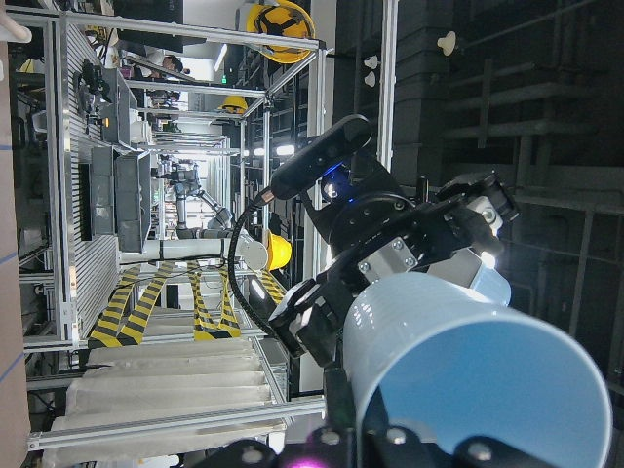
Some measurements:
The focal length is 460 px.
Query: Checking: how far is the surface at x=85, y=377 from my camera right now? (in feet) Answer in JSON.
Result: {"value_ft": 7.9}
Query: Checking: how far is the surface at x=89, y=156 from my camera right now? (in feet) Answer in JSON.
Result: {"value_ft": 6.1}
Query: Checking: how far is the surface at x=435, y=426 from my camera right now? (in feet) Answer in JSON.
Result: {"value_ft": 0.7}
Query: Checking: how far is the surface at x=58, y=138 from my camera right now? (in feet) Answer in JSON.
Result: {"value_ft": 5.1}
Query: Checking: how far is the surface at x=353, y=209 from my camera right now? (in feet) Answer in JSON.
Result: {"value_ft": 1.1}
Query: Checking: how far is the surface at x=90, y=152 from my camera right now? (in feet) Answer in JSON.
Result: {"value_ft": 6.1}
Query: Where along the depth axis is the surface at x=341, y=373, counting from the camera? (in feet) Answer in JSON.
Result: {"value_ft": 0.5}
